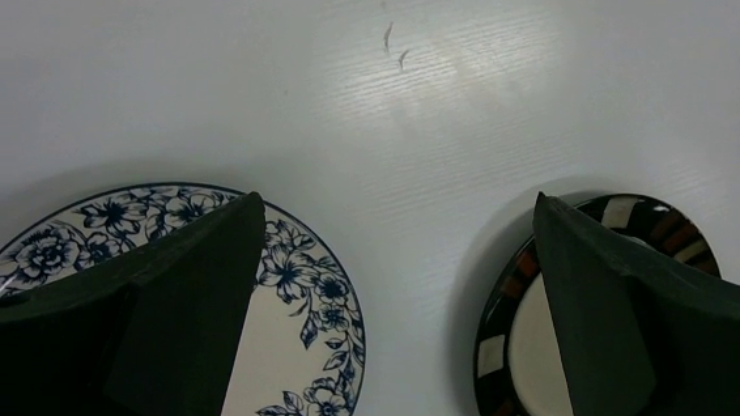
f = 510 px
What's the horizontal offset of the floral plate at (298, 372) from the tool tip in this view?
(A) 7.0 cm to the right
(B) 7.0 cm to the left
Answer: B
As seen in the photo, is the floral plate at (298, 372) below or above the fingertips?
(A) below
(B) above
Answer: A
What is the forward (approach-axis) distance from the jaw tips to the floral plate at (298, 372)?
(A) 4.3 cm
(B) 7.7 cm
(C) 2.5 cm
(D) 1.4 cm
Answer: D
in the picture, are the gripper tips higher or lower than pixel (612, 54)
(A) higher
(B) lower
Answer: B
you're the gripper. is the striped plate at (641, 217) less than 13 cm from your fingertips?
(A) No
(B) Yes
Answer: A
